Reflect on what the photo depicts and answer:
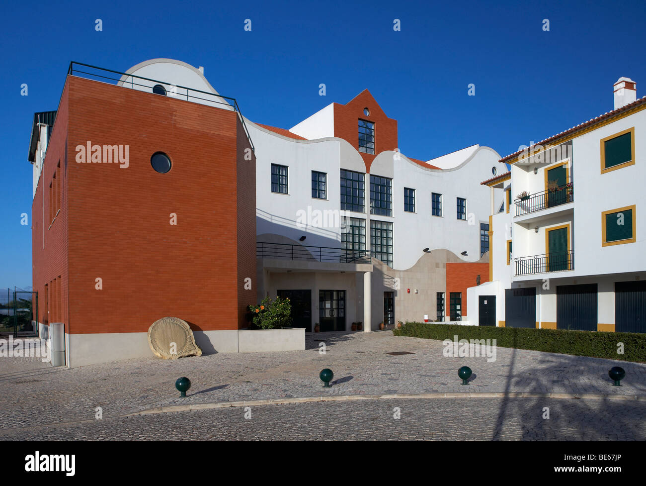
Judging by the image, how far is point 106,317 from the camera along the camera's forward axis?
1420 centimetres

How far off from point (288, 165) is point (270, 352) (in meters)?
13.5

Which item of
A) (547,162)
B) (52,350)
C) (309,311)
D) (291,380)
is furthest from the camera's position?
(309,311)

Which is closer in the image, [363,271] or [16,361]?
[16,361]

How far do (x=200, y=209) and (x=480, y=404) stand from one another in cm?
1097

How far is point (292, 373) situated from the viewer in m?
12.2

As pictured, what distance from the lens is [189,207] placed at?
15750 mm

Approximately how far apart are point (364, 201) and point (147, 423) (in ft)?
79.3

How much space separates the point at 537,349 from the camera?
1703 centimetres

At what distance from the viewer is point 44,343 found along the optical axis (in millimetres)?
20875

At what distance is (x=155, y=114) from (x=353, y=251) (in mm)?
16570

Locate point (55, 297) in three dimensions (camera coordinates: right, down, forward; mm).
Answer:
(-10403, 2129, 18141)

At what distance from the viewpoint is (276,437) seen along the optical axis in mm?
6516

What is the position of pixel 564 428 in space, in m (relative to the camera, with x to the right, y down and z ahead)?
(3.62, 2.78, 6.99)

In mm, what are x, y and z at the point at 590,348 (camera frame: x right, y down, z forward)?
(8692, 3444, 15156)

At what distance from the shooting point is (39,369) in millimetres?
13602

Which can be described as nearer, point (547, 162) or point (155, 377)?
point (155, 377)

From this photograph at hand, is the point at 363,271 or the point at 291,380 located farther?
the point at 363,271

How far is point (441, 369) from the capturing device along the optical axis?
12.8 m

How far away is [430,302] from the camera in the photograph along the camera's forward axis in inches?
1256

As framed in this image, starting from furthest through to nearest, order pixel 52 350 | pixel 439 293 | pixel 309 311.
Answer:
pixel 439 293 → pixel 309 311 → pixel 52 350

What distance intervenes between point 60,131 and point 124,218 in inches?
172

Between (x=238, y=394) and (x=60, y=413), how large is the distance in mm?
3194
